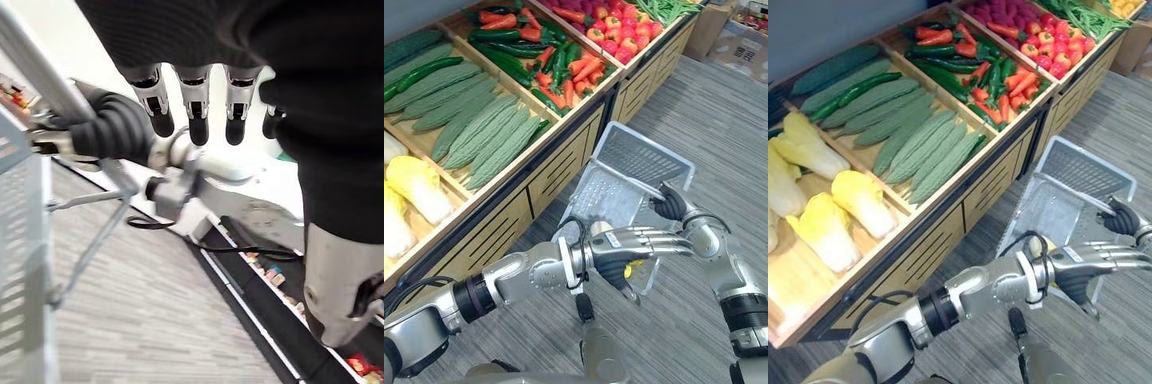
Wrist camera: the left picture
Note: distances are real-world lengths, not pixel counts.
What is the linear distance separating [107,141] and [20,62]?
0.080 metres

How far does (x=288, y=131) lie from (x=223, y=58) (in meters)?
0.033

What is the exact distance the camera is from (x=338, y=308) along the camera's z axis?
3.74 inches

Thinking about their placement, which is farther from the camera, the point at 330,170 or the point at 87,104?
the point at 87,104

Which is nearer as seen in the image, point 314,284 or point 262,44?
point 262,44

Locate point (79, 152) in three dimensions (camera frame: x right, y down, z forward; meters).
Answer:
(-0.102, -0.036, 0.239)

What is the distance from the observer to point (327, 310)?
99 millimetres

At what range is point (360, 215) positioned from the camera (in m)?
0.061

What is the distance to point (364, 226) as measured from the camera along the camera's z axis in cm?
6.3

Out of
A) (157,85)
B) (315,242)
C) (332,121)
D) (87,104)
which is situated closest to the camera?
(332,121)

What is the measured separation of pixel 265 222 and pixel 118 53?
0.678 feet

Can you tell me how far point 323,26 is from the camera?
0.042 metres

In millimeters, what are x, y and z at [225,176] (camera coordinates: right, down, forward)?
(36, -17, 258)

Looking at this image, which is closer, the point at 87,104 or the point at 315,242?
the point at 315,242

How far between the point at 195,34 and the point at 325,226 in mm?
67

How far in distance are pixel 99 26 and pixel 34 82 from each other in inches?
6.41

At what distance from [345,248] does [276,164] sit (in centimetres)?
20.9

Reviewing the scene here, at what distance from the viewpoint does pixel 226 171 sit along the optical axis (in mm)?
256

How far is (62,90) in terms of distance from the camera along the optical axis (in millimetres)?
215

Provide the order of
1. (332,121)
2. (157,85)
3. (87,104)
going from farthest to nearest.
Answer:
(87,104), (157,85), (332,121)

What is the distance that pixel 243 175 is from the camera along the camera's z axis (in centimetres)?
25.4

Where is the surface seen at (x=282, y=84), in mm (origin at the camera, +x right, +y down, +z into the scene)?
(21, -25, 55)

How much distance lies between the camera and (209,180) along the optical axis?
26.7 centimetres
